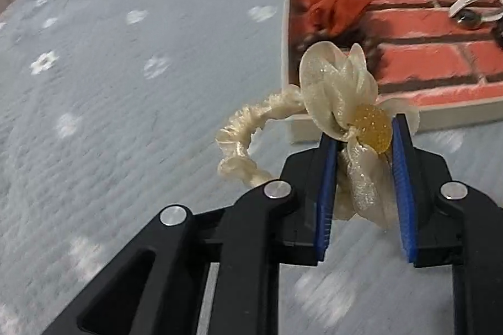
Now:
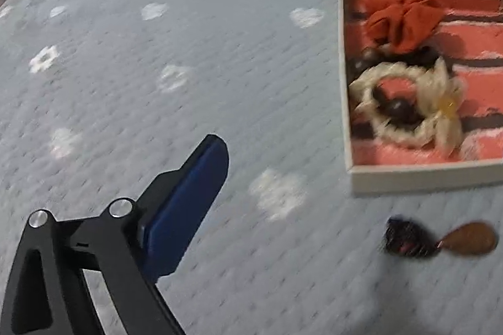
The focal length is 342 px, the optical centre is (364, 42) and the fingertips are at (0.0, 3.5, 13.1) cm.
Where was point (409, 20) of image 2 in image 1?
[338, 8]
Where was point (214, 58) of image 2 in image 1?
[188, 49]
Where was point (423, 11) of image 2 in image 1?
[349, 0]
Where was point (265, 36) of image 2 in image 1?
[229, 30]
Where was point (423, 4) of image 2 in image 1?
out of view
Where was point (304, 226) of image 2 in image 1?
[259, 166]
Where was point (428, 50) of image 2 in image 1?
[357, 33]
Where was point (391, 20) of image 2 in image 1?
[324, 9]
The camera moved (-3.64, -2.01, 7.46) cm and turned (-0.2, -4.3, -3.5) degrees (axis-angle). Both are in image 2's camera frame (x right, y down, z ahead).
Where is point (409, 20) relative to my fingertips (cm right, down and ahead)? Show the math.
In image 1: (338, 8)
Lens distortion: small
With the camera's turn undone = (338, 8) rotated by (0.2, 4.3, 3.5) degrees = (366, 6)
Shift in x = 366 - 409 = -43 px
Pixels from centre = 366 - 364 = 2 px
Depth = (focal length × move right - pixels from centre × move ahead) / shift = (342 × (-3.64) - 2 × 7.46) / (-43) = (-1244.88 - 14.92) / (-43) = -1259.8 / (-43) = 29.3 cm
Right of the camera = (x - centre x) × depth / focal length = (409 - 364) × 29.3 / 342 = 3.9 cm
Down from the camera = (y - centre y) × depth / focal length = (20 - 42) × 29.3 / 342 = -1.9 cm
Offset = (right, down, depth) - fingertips = (3.9, -1.9, 29.3) - (0.0, 3.5, 13.1) = (3.9, -5.4, 16.2) cm
Is that point where the fingertips would close? no
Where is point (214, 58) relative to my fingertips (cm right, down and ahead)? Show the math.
In image 1: (188, 49)
Lens distortion: too large to triangulate
Estimated depth ≈ 31.4 cm
Right of the camera ≈ -14.8 cm
Down from the camera ≈ 1.6 cm
Offset = (right, down, depth) - fingertips = (-14.8, 1.6, 31.4) - (0.0, 3.5, 13.1) = (-14.8, -1.9, 18.3) cm
Is that point where the fingertips would close? no
